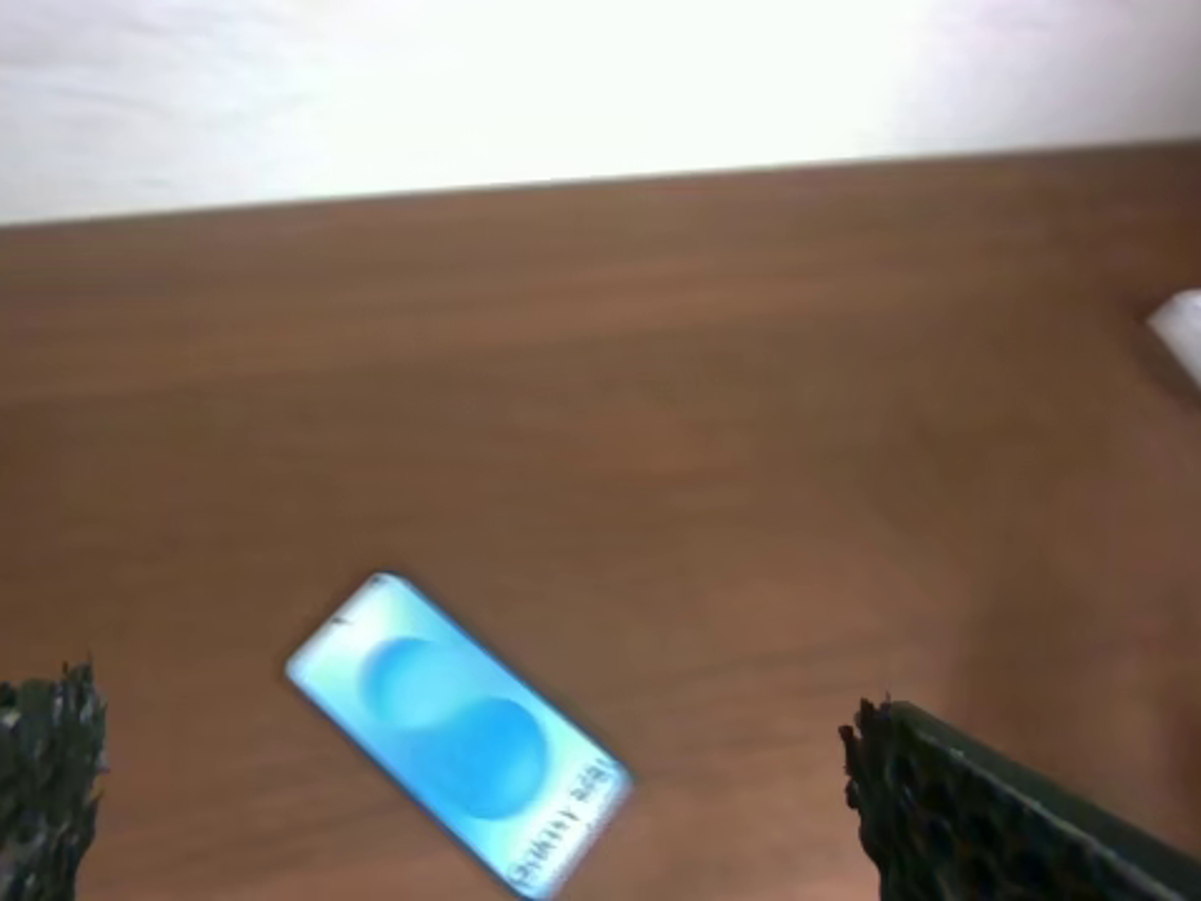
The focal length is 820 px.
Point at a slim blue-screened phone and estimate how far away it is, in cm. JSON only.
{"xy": [486, 754], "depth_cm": 38.2}
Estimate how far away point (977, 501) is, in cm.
49.0
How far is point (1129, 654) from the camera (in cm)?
44.4
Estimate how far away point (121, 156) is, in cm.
52.5
